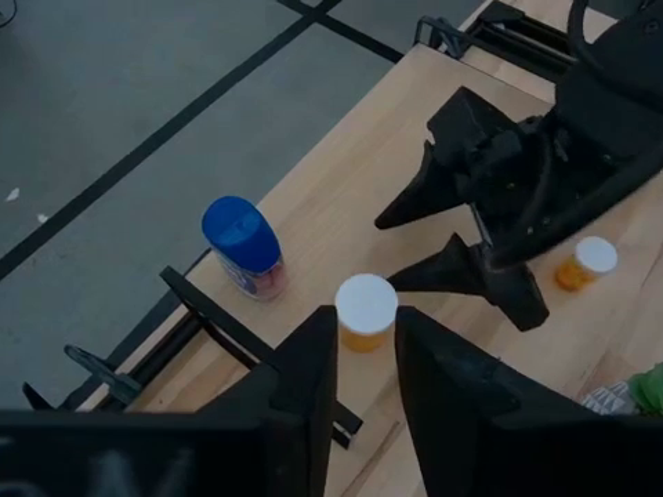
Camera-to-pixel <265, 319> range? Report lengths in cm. 38.0cm
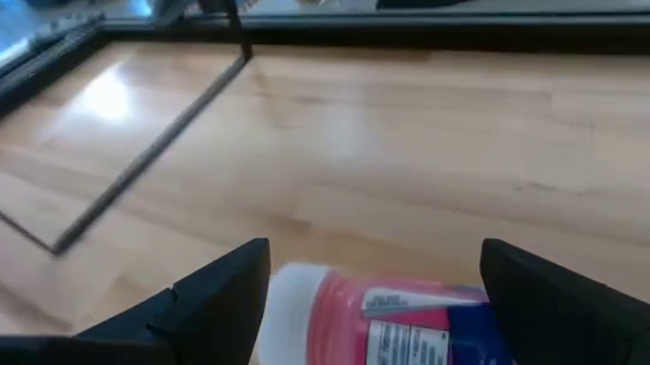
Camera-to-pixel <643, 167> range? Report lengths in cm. 16.2cm
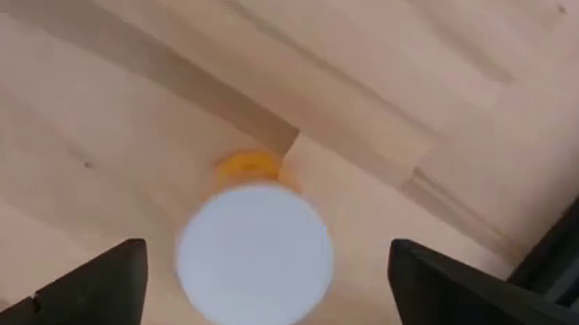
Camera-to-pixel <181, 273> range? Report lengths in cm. 12.7cm
